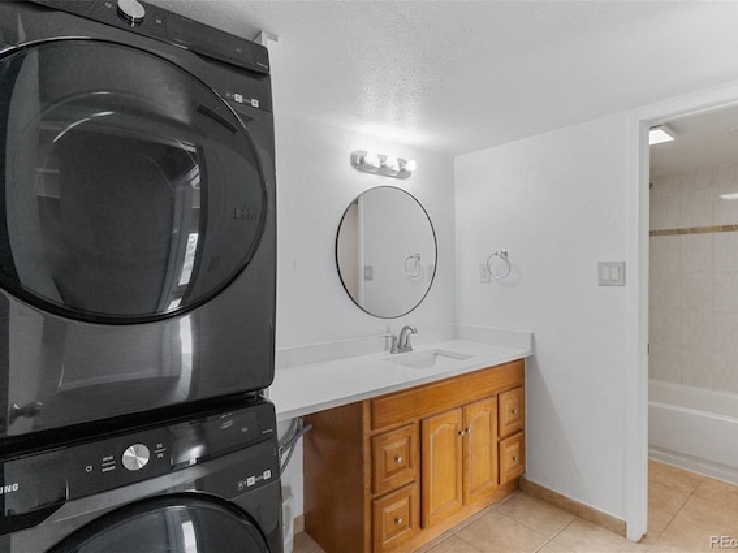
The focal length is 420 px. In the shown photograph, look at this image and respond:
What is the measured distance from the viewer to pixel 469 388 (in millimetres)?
2159

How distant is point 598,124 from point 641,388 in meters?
1.38

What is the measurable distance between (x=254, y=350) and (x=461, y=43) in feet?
4.16

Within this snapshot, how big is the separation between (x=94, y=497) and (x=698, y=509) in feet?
9.59

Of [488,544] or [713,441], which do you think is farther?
[713,441]

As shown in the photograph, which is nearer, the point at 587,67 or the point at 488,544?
the point at 587,67

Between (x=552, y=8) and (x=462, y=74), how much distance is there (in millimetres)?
468

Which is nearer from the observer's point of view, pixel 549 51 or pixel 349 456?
pixel 549 51

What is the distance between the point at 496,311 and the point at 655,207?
2.06m

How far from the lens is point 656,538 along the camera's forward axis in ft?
6.78

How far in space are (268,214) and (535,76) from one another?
133cm

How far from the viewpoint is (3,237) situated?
762 mm

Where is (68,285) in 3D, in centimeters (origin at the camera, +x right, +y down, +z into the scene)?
(-58, 2, 82)

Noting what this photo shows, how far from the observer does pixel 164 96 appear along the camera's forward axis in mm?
938

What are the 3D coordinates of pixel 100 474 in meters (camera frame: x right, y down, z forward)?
(-0.52, 0.39, 0.83)

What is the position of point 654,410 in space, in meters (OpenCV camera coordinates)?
(2.09, 0.98, 3.03)

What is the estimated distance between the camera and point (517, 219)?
2.58 meters

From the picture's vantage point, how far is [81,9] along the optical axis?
88cm

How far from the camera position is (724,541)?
2021 millimetres

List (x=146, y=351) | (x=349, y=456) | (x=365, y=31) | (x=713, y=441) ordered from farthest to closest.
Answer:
(x=713, y=441) → (x=349, y=456) → (x=365, y=31) → (x=146, y=351)

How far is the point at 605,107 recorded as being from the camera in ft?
6.73

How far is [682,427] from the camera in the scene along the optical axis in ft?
9.43

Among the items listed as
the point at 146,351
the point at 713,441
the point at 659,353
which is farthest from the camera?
the point at 659,353
